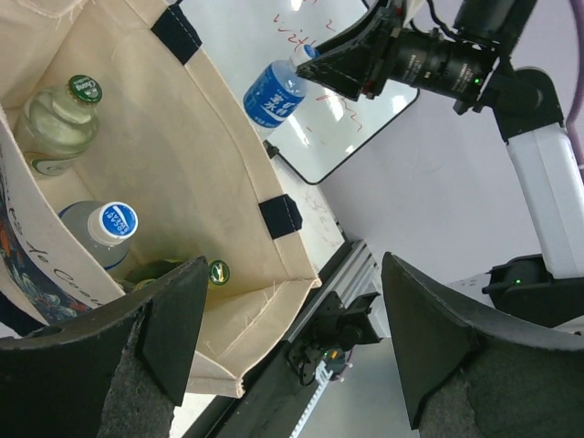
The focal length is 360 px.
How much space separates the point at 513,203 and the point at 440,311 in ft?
2.500

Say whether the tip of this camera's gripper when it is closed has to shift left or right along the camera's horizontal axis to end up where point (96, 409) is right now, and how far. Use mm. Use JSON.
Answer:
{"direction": "left", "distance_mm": 37}

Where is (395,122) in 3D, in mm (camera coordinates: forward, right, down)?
(757, 209, -207)

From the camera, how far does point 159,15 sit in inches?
11.68

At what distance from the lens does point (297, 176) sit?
2.602 feet

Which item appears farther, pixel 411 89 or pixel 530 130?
pixel 411 89

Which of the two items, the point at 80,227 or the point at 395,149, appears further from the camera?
the point at 395,149

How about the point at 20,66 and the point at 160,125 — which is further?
the point at 160,125

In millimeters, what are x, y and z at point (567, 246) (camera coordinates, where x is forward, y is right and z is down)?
(402, 307, 30)

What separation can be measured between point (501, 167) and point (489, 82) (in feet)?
1.302

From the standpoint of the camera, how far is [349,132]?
2.387 feet

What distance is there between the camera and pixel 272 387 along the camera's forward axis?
585 mm

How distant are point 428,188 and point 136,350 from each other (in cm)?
78.9

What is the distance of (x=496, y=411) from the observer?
0.217 ft

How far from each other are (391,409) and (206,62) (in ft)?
2.717

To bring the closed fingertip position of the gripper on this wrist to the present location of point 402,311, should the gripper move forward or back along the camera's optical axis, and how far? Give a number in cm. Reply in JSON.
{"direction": "back", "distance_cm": 3.0}

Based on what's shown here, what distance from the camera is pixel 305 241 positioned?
2.480 feet

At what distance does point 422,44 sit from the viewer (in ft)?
1.250

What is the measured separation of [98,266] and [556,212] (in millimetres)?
448

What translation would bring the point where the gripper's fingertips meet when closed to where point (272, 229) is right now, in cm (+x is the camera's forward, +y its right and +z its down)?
(19.9, -2.2, -1.0)

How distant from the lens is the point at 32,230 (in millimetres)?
222

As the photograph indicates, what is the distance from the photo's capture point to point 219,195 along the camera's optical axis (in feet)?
1.211

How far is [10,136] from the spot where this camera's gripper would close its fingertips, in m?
0.164

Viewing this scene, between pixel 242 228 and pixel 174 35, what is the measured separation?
18.5 cm

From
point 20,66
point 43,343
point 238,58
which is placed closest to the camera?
point 43,343

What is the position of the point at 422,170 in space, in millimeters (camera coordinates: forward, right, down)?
(779, 272, -110)

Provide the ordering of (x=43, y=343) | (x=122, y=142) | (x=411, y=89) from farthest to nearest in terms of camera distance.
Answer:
(x=411, y=89) → (x=122, y=142) → (x=43, y=343)
